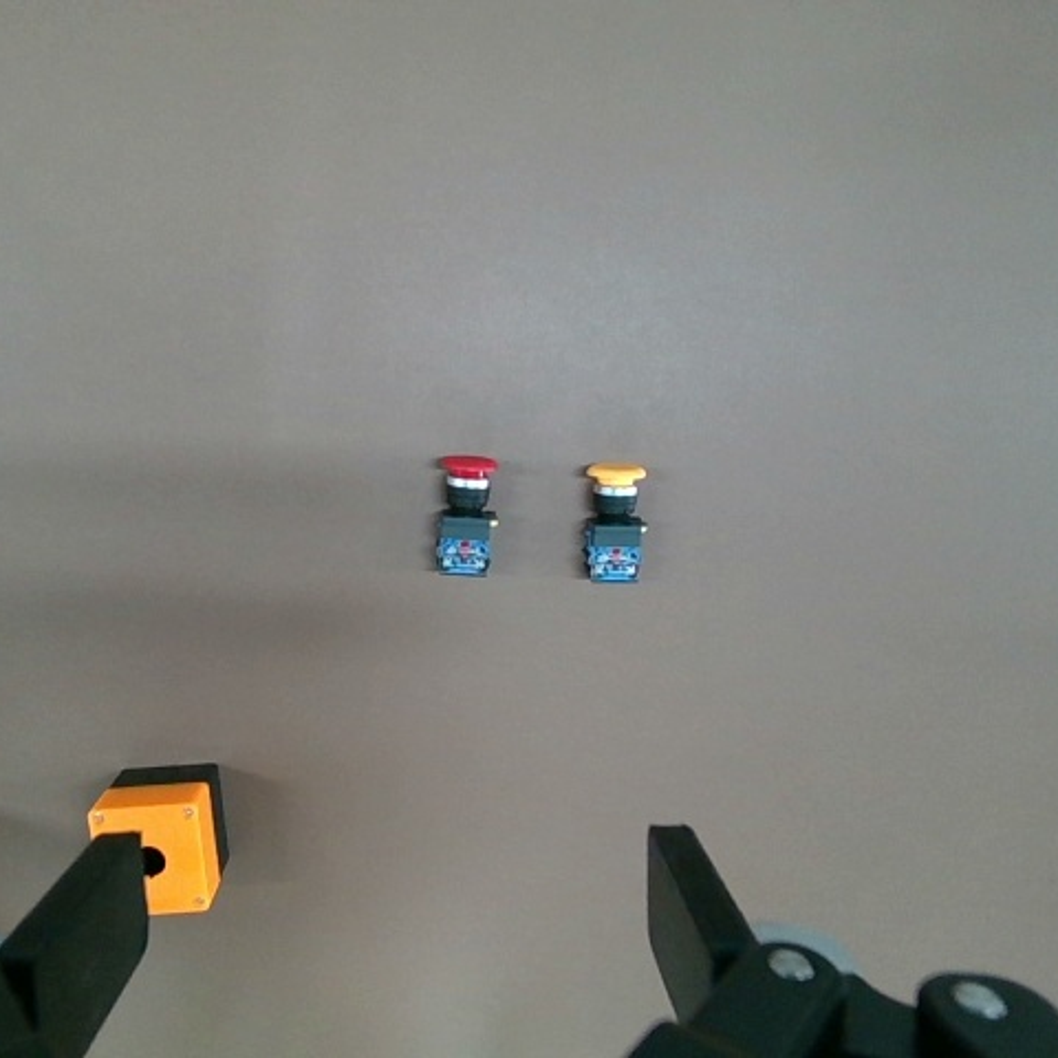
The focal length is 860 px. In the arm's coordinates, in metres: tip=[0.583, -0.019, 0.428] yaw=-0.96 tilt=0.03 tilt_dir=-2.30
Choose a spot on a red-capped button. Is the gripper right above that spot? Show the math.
Red-capped button: at (474, 468)
Where the gripper would land: (426, 528)
Gap right in the image ≈ 0.033 m
Gap up in the image ≈ 0.043 m
Image right, in the arm's axes = (cos(yaw), sin(yaw)) = (cos(-0.96), sin(-0.96)) = (0.574, -0.819)
Image up, in the arm's axes = (-sin(yaw), cos(yaw)) = (0.819, 0.574)
Move = gap right × image right + gap up × image up = 0.033 × (0.574, -0.819) + 0.043 × (0.819, 0.574) = (0.054, -0.002) m
Target = tip + move = (0.583, -0.019) + (0.054, -0.002) = (0.637, -0.021) m
Distance to move = √(0.054² + (-0.002)²) = 0.054 m
Lined up (within 0.02 m)? 0.054 ≥ 0.02, so no
